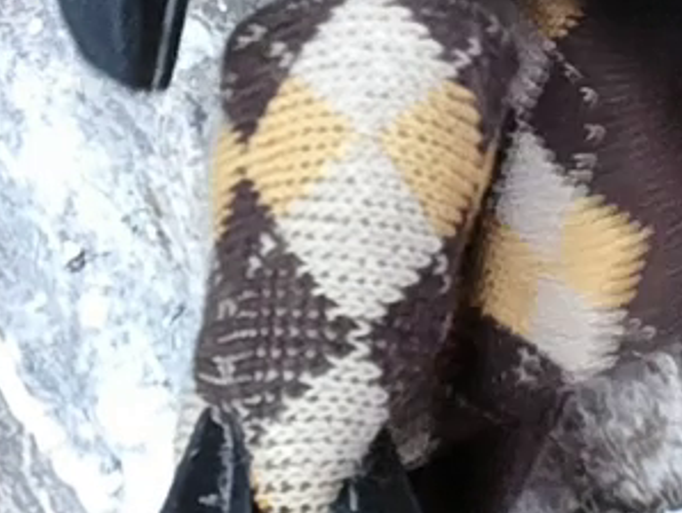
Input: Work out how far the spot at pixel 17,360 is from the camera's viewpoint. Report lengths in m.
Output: Looks like 0.135 metres.
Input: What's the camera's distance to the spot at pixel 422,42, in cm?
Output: The depth is 8.1 centimetres.
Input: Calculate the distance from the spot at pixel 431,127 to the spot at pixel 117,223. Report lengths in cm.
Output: approx 7.5 centimetres
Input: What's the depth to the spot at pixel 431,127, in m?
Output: About 0.080 metres from the camera.
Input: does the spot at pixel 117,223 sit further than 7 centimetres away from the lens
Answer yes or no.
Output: Yes.
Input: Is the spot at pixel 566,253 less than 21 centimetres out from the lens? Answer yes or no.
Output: Yes.
